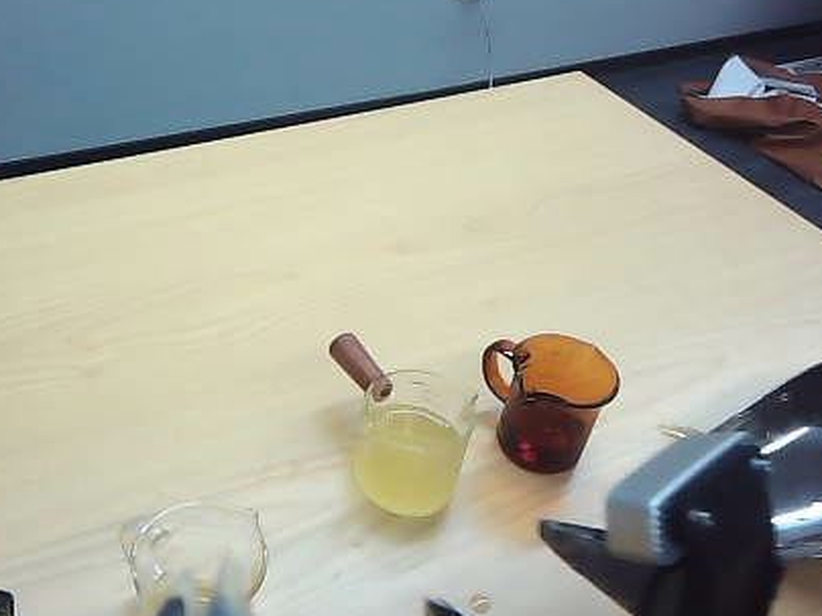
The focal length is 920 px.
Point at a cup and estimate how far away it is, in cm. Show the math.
Location: (562, 381)
Edges: (545, 333), (564, 470)
Size in pixels = √((564 - 545)² + (470 - 333)²) = 138 px
True size ≈ 7.9 cm
Depth = focal length · true size / size in pixels = 920 · 7.9 / 138 = 52.7 cm
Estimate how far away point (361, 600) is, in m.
0.464
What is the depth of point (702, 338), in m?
0.643
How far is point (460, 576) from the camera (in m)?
0.479
